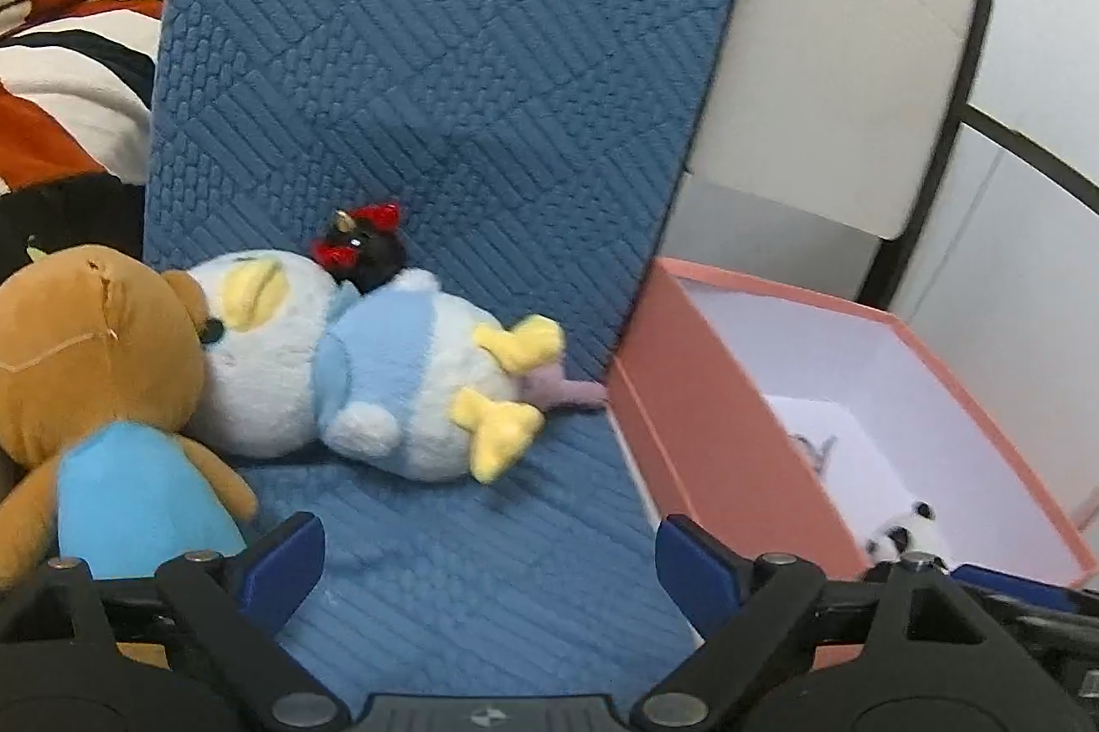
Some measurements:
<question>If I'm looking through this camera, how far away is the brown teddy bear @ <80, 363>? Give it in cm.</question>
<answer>22.1</answer>
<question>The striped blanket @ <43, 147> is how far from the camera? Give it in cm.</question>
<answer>30.1</answer>
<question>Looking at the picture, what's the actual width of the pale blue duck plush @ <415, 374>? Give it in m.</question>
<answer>0.128</answer>
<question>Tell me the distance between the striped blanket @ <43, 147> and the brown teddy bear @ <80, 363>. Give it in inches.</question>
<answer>7.7</answer>
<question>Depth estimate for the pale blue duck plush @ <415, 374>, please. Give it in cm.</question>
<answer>33.5</answer>
